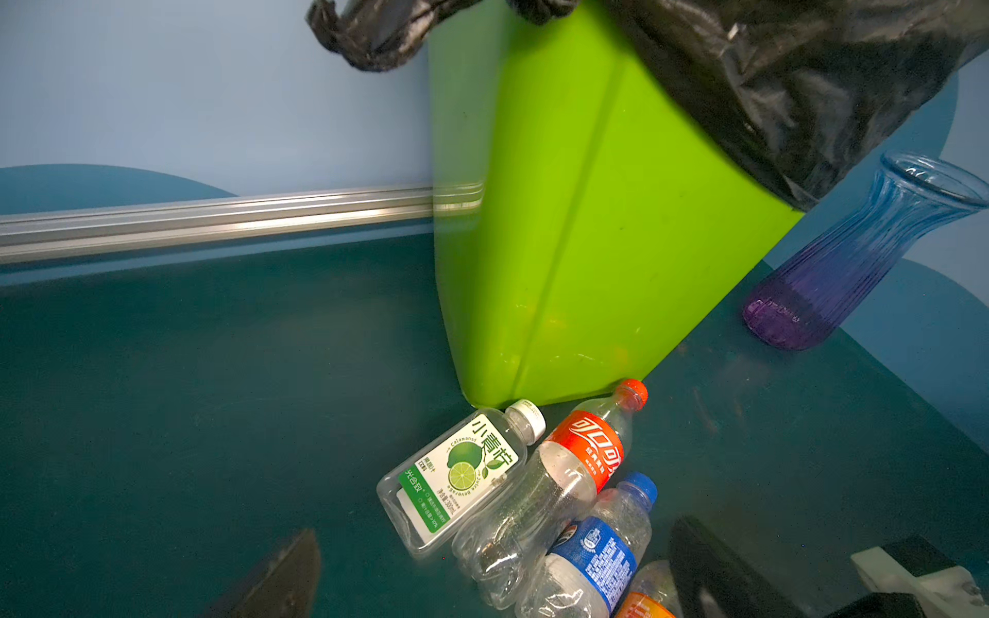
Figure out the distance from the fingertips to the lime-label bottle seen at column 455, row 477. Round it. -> Roughly 20cm
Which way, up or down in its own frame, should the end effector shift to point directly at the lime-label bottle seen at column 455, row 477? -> Down
